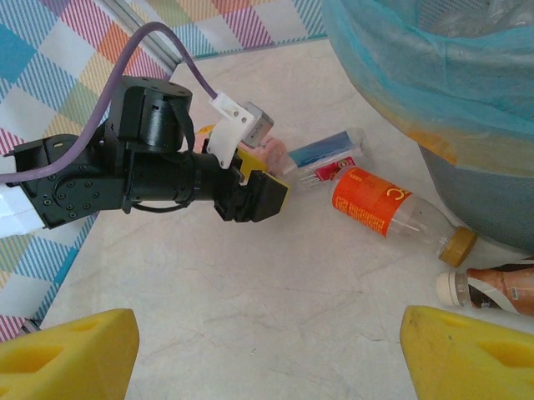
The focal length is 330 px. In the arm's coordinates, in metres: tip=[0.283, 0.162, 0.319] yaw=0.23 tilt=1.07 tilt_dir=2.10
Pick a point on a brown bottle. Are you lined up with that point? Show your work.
Brown bottle: at (503, 287)
Spot straight below the gripper: (413, 372)
Error right in the picture ~ 0.093 m
Error up in the picture ~ 0.061 m
Picture right, in the arm's axes = (cos(yaw), sin(yaw)) = (cos(0.23), sin(0.23)) = (0.974, 0.228)
Picture up, in the arm's axes = (-sin(yaw), cos(yaw)) = (-0.228, 0.974)
Move = error right * picture right + error up * picture up = 0.093 * (0.974, 0.228) + 0.061 * (-0.228, 0.974) = (0.077, 0.081) m
Target = tip + move = (0.283, 0.162) + (0.077, 0.081) = (0.360, 0.243) m
Length of the move = sqrt(0.077**2 + 0.081**2) = 0.112 m
Lined up (within 0.02 m)? 0.112 >= 0.02, so no
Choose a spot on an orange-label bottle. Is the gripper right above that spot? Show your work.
Orange-label bottle: at (370, 199)
Spot straight below the gripper: (413, 372)
Error right in the picture ~ 0.000 m
Error up in the picture ~ 0.168 m
Picture right, in the arm's axes = (cos(yaw), sin(yaw)) = (cos(0.23), sin(0.23)) = (0.974, 0.228)
Picture up, in the arm's axes = (-sin(yaw), cos(yaw)) = (-0.228, 0.974)
Move = error right * picture right + error up * picture up = 0.000 * (0.974, 0.228) + 0.168 * (-0.228, 0.974) = (-0.038, 0.164) m
Target = tip + move = (0.283, 0.162) + (-0.038, 0.164) = (0.245, 0.326) m
Length of the move = sqrt((-0.038)**2 + 0.164**2) = 0.168 m
Lined up (within 0.02 m)? 0.168 >= 0.02, so no
